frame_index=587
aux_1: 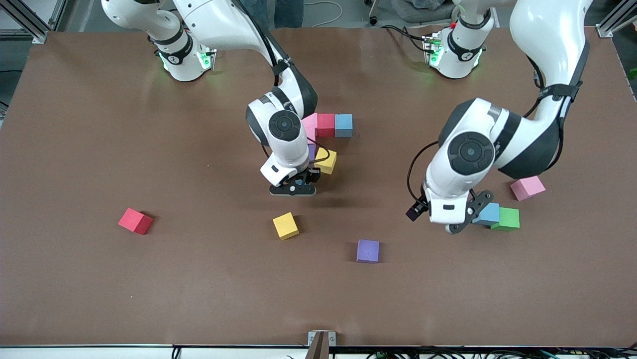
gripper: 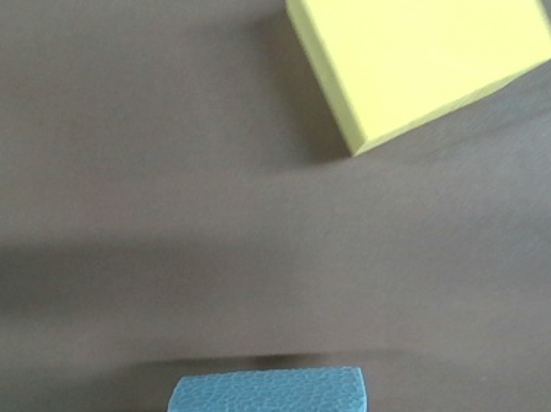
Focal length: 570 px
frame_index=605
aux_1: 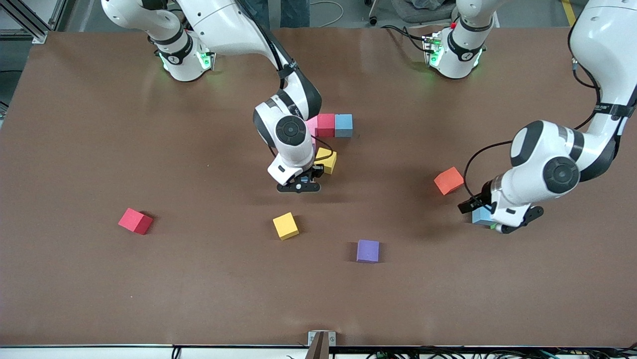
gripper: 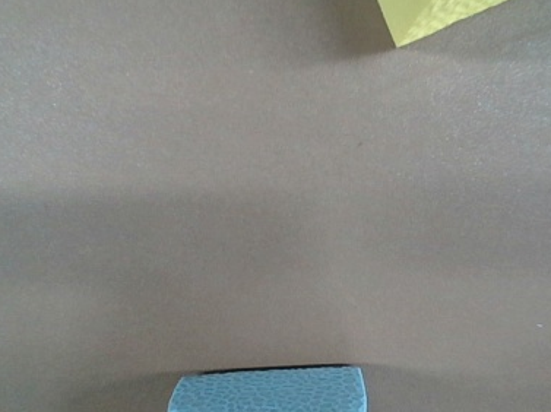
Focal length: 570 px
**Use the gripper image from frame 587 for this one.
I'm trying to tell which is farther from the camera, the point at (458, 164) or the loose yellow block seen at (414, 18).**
It would be the point at (458, 164).

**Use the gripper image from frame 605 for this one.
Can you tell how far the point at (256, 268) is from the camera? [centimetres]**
The camera is 19.1 cm from the point at (256, 268).

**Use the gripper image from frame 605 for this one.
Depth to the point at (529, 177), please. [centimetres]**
Approximately 18.3 cm.

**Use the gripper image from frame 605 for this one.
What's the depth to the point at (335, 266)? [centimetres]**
Somewhere near 19.0 cm.

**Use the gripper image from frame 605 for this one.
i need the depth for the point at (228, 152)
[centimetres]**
It's roughly 18.9 cm from the lens.

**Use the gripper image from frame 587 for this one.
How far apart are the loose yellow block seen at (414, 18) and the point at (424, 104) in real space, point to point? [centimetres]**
It comes to 2.5 cm.

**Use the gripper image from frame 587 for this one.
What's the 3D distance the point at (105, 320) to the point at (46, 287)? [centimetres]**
That's roughly 2.8 cm.

